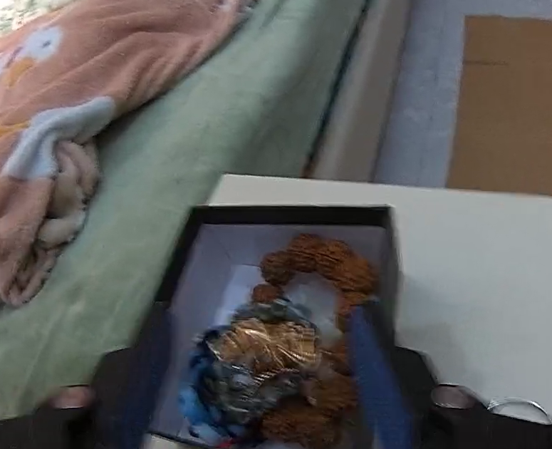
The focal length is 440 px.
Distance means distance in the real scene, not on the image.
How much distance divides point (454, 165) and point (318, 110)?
1.426 feet

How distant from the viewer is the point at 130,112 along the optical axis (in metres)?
0.433

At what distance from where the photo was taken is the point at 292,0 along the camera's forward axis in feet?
1.604

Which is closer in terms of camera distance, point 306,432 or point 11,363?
point 306,432

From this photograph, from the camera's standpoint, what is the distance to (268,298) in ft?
0.690

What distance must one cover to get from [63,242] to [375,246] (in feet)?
0.852

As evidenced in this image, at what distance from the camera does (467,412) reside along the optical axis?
7.0 centimetres

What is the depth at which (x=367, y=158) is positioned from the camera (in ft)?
2.295

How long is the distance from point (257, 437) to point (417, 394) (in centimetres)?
12.9

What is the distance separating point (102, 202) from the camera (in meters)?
0.354

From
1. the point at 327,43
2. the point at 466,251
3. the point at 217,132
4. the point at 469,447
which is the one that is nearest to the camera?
the point at 469,447

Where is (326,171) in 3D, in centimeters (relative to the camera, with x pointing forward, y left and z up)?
(53.4, -6.2, 6.5)

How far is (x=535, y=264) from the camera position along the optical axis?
0.202 metres

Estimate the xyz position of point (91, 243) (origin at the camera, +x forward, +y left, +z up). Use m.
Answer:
(0.328, 0.146, -0.016)

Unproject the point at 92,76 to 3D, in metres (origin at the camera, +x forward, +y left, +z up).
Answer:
(0.396, 0.185, 0.148)

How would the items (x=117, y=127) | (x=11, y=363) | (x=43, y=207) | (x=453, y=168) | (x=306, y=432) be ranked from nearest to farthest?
(x=306, y=432) < (x=11, y=363) < (x=43, y=207) < (x=117, y=127) < (x=453, y=168)

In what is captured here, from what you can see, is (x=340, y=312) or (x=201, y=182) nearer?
(x=340, y=312)

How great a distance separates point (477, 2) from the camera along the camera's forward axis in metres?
1.106

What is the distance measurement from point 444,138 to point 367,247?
749mm

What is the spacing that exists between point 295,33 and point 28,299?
376 millimetres

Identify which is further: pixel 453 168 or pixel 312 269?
pixel 453 168

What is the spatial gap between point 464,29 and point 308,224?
1116 mm

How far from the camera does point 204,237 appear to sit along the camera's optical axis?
9.10 inches
